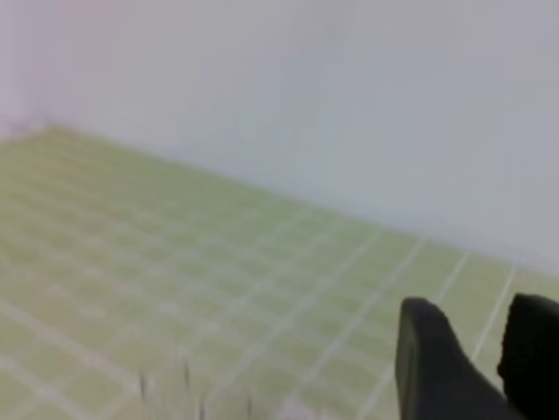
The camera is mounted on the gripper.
Q1. Who is nearer to the camera, point <146, 42> or point <87, 106>? Reply in plain English.
A1. Point <146, 42>, I think.

Q2. the depth at point <494, 59>, in centimetres? Reply in plain English.
A2. 46.0 centimetres from the camera.

Q3. distance from camera to point <48, 117>, in centimetres? Reply in plain English.
A3. That's 84.5 centimetres.

